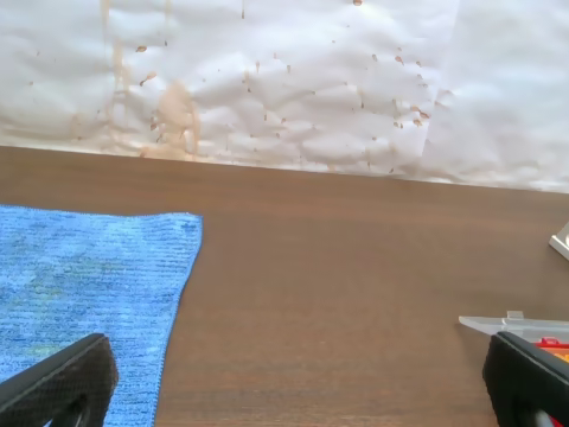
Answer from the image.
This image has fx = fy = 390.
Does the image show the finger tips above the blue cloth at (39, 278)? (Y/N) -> N
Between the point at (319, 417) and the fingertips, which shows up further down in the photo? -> the point at (319, 417)
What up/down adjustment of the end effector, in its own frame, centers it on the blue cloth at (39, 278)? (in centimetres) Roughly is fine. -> 13 cm down
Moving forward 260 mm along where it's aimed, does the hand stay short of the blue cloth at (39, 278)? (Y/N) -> N
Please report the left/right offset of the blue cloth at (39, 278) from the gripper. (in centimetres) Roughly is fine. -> 24 cm left
